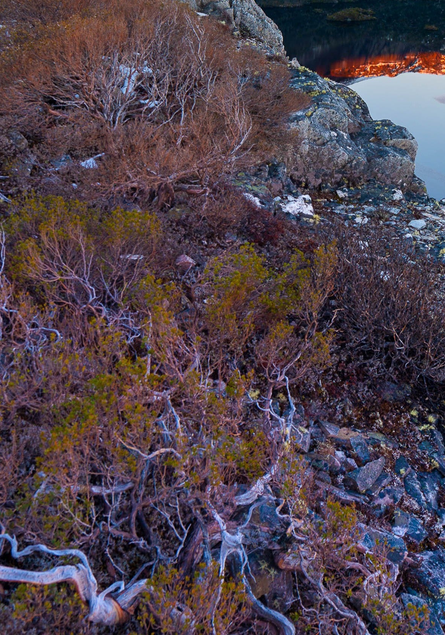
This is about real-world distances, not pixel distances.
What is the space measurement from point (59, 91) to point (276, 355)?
554 cm

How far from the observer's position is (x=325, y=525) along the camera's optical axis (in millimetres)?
3294

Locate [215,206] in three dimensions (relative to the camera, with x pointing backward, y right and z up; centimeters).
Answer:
(-637, -9, 151)

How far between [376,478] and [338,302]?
183 cm

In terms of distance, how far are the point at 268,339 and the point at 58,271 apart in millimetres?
1983

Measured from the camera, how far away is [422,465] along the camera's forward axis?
4.43 m

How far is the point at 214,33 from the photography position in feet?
35.9

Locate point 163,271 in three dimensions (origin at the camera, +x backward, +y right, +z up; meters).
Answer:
(-5.00, -0.62, 0.50)

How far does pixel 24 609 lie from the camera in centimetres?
234

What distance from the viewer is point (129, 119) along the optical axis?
26.1ft

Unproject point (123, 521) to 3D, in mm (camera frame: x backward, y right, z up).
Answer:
(-3118, -609, -1191)

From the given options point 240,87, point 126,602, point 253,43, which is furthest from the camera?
point 253,43

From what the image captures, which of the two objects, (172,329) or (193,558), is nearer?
(193,558)

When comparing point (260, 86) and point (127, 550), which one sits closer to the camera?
point (127, 550)

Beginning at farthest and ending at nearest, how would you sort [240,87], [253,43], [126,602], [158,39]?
[253,43]
[240,87]
[158,39]
[126,602]

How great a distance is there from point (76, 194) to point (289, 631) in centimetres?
493

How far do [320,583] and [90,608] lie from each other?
51.2 inches

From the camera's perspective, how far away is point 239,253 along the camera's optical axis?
195 inches

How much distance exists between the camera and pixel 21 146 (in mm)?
6472

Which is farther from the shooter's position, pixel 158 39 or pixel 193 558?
pixel 158 39

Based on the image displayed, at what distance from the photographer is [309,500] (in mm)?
3619

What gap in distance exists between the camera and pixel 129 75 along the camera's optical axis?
7.48 metres

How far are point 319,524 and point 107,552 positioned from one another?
1355mm
